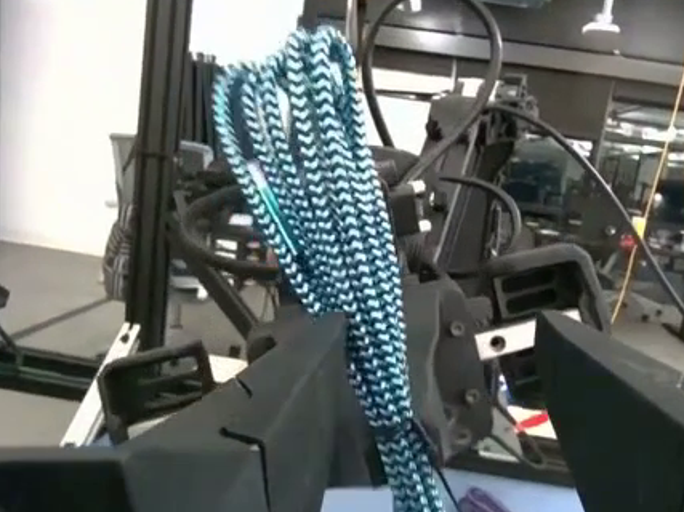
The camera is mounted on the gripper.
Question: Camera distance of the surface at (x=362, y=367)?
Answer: About 4.2 in.

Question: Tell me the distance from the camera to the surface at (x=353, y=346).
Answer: About 4.2 in.

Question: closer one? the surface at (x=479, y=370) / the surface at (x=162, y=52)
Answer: The surface at (x=479, y=370).

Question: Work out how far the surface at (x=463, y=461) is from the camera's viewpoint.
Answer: About 21.8 in.

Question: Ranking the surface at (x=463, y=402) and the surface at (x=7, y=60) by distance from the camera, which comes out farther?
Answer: The surface at (x=7, y=60).

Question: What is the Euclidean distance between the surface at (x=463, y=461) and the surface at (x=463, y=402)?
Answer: About 17.3 in.

